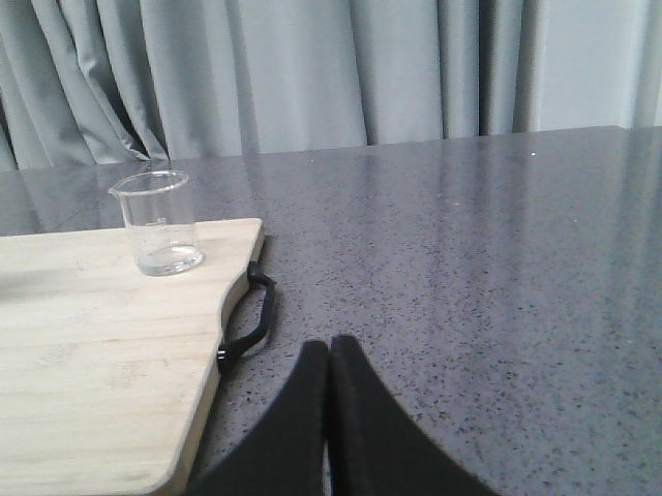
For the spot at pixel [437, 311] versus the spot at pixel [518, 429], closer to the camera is the spot at pixel [518, 429].
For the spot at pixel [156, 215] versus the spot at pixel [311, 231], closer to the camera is the spot at pixel [156, 215].
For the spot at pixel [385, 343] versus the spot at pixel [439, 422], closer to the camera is the spot at pixel [439, 422].
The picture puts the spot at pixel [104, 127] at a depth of 72.8cm.
